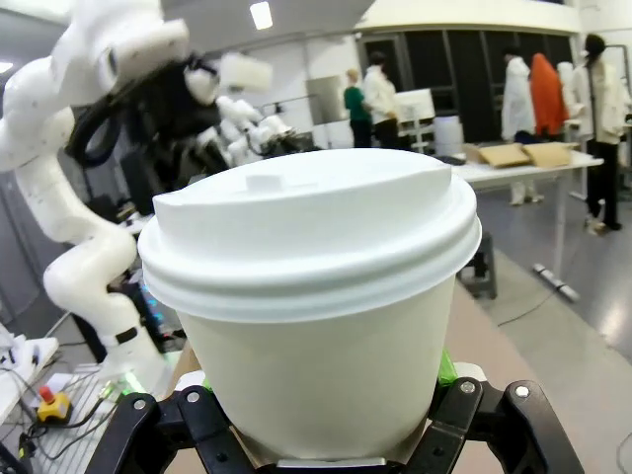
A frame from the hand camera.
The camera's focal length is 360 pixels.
distance the surface at (453, 18) and the surface at (454, 38)
Report lengths in metres.
=> Just about 0.37 metres.
distance the surface at (342, 29) and the surface at (577, 28)
Report lengths in metres.
=> Just about 4.85 metres.
distance the surface at (273, 24) and the surface at (563, 287)
Report lengths in metres.
=> Just about 4.78 metres.
Does the surface at (563, 287) appear closer to the camera than the surface at (577, 28) in this picture? Return a boolean.
=> true
Please tell me the depth of the surface at (454, 38) as seen from the camera. Report lengths in metres.
=> Close to 5.24 metres.
Let me know the depth of the surface at (325, 103). Report lengths in metres.
=> The camera is 5.86 metres from the surface at (325, 103).
Quick one: the surface at (273, 24) or the surface at (342, 29), which is farther out from the camera?
=> The surface at (342, 29).
